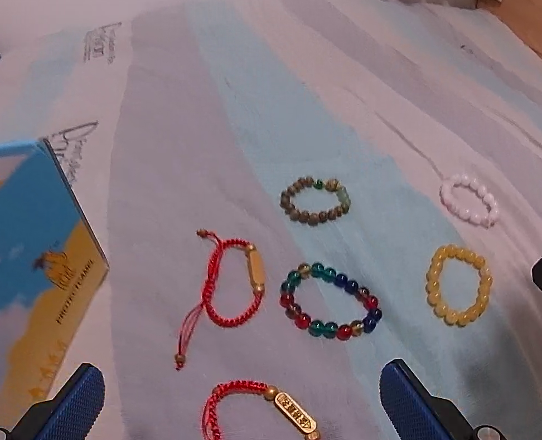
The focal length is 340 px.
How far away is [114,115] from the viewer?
0.449m

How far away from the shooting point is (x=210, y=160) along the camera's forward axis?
348mm

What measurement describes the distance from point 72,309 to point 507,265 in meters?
0.349

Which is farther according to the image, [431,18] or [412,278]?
[431,18]

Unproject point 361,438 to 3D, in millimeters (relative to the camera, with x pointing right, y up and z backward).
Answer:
(55, -120, -160)

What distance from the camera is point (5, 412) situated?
0.123 meters

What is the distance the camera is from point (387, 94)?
0.500 m

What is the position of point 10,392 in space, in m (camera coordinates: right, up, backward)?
(-0.144, -0.090, -0.131)

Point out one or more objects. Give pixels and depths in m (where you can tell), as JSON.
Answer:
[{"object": "multicoloured glass bead bracelet", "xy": [333, 307]}, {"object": "striped mattress cover", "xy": [188, 142], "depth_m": 0.376}]

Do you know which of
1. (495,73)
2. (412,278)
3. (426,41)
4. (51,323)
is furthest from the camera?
(426,41)

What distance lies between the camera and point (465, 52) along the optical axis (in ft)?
2.612

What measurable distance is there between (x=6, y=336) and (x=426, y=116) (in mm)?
529

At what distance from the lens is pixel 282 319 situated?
214 mm

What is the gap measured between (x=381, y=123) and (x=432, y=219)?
18.3 centimetres

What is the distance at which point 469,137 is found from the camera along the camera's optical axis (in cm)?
41.3

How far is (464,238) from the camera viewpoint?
27.0 cm

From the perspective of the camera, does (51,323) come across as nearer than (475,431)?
No

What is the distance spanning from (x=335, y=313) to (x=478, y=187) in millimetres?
230
